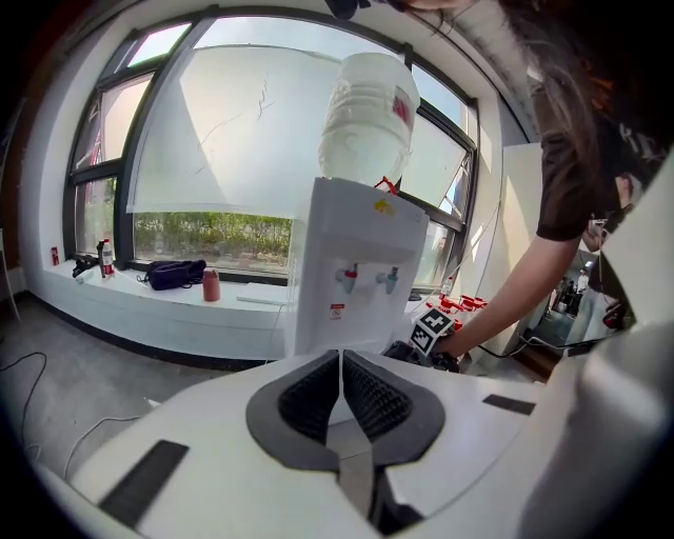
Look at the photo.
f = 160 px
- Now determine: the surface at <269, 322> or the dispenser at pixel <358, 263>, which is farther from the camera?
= surface at <269, 322>
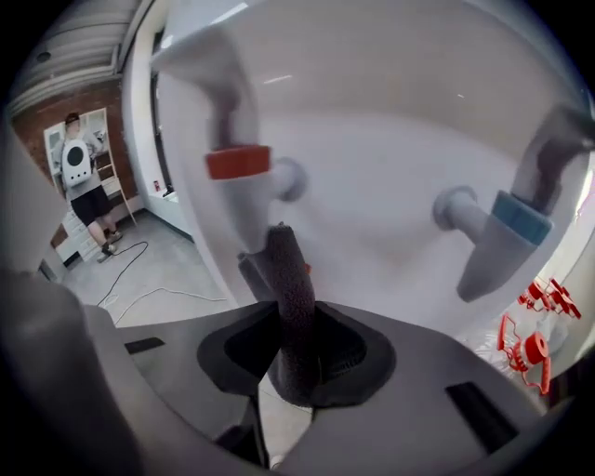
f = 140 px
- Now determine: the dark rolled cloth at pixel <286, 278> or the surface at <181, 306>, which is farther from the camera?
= surface at <181, 306>
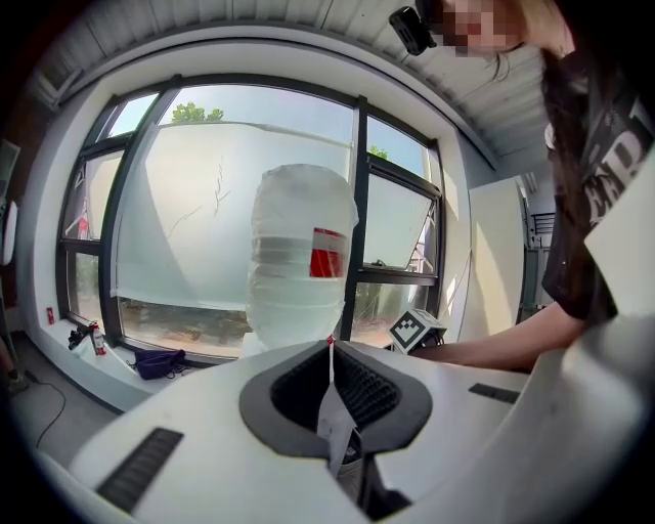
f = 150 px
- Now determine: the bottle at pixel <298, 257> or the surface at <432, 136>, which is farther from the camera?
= surface at <432, 136>
